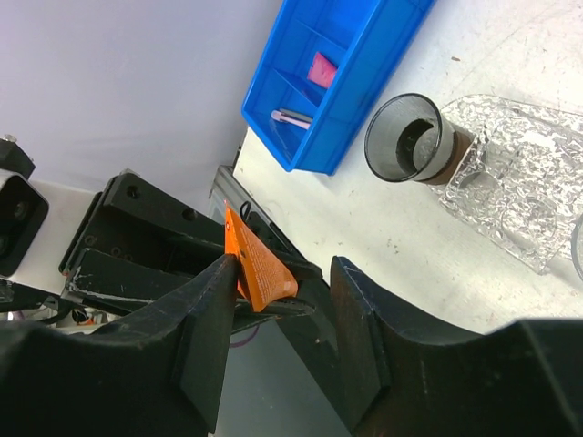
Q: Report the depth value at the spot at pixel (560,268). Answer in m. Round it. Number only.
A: 0.32
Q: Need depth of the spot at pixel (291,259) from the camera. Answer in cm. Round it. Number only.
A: 20
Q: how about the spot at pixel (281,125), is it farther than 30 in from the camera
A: Nope.
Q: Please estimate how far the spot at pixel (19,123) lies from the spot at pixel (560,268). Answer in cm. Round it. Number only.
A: 80
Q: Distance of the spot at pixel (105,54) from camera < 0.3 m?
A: Nope.
